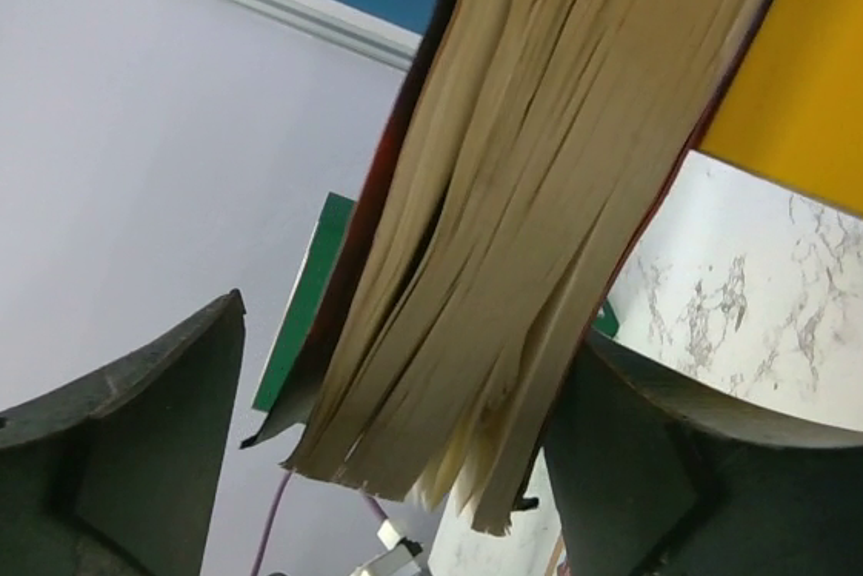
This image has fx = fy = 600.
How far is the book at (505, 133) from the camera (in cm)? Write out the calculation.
Physical span ~ 4.3 cm
Edge pixels: (404, 83), (654, 206)
Apparent span = sqrt((654 - 404)**2 + (206 - 83)**2) = 279 px
Distance from the camera = focal length * physical span / apparent span = 600 * 4.3 / 279 = 9.2 cm
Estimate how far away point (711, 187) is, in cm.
53.8
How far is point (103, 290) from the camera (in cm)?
85.3
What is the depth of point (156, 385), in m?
0.092
